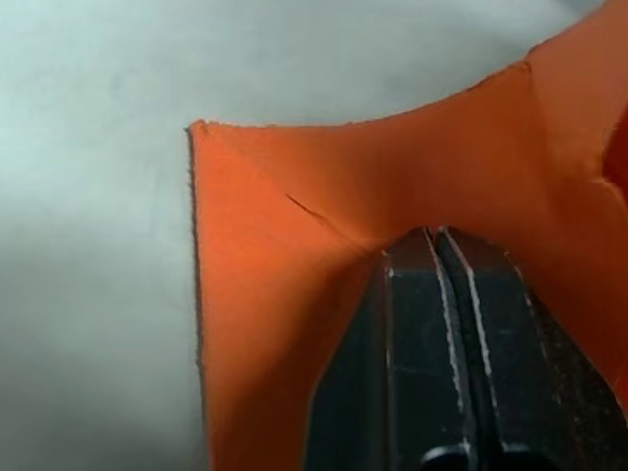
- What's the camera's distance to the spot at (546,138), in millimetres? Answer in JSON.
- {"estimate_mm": 91}
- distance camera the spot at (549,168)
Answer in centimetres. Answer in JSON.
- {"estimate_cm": 8.9}
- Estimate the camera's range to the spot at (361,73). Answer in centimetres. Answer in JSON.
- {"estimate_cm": 12.0}
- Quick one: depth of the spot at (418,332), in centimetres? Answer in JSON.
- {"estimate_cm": 6.7}
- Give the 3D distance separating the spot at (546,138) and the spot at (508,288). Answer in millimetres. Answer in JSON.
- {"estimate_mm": 30}
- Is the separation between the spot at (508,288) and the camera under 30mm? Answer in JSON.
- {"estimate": false}
